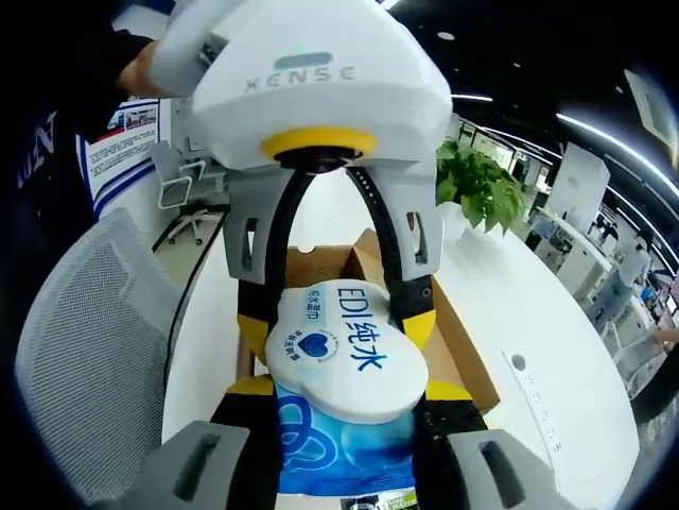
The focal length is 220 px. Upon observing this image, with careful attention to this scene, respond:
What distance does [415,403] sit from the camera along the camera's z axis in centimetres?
7.6

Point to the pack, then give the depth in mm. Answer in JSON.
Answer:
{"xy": [345, 361], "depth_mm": 89}

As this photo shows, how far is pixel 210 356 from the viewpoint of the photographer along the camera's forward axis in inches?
10.27

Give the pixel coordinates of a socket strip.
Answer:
(530,398)

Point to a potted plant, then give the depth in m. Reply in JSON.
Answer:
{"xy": [482, 186], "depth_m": 0.481}

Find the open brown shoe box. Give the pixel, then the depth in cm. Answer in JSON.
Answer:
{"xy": [458, 351], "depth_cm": 30.5}

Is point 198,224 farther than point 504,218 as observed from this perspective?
Yes

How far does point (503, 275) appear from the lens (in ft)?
1.82

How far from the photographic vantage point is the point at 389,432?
2.79 inches

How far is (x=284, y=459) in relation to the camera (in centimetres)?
6.1

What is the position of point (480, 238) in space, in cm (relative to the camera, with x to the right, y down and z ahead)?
(48.0, -12.8, 72.3)

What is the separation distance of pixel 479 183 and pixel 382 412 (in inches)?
23.48

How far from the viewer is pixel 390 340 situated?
0.10m

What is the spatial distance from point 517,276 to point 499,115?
5.94m

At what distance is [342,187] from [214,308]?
70.0cm

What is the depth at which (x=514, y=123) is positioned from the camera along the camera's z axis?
138.09 inches

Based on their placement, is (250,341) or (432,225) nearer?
(432,225)

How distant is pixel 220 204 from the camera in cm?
203.3

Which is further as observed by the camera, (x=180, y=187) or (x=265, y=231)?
(x=180, y=187)

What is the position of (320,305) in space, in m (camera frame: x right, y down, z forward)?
(-0.016, 0.018, 0.123)

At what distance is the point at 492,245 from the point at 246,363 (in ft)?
2.72
